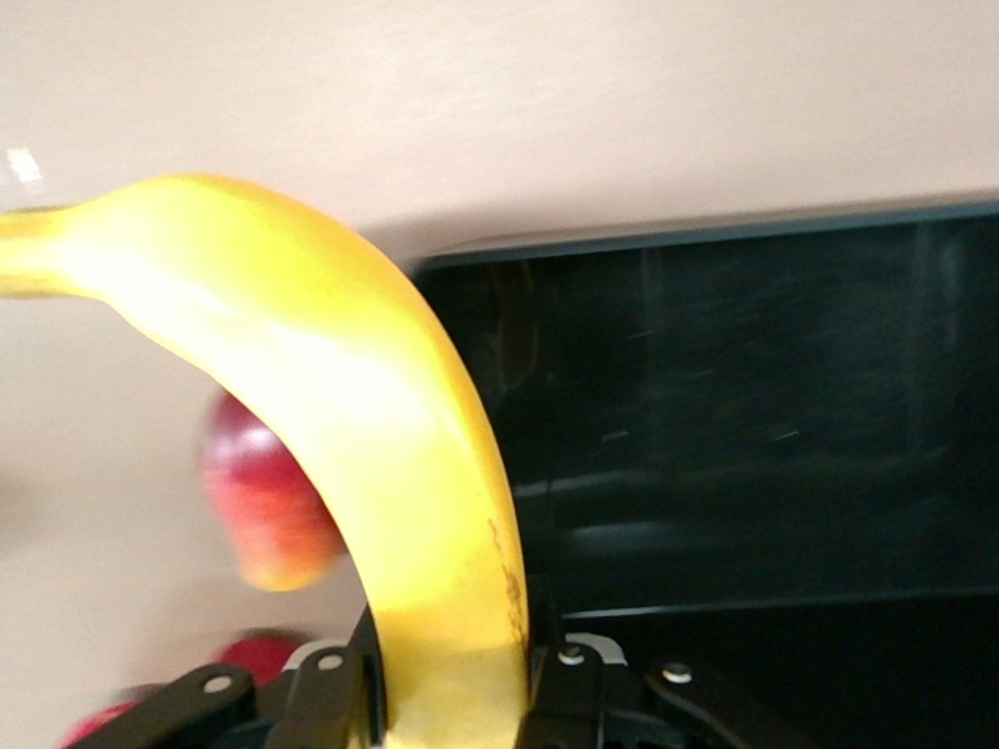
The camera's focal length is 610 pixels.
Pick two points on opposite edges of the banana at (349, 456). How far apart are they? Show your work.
True size ≈ 10.9 cm
Edges: (122, 191), (525, 661)
Apparent size = sqrt((525 - 122)^2 + (661 - 191)^2) = 619 px
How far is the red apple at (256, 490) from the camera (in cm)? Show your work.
True size ≈ 9.6 cm
Edges: (213, 412), (307, 583)
Apparent size = sqrt((307 - 213)^2 + (583 - 412)^2) = 195 px
Distance from the camera = focal length * true size / apparent size = 610 * 9.6 / 195 = 30.0 cm
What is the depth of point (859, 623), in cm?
32.9
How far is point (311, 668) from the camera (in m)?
0.114
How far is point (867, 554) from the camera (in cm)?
33.4
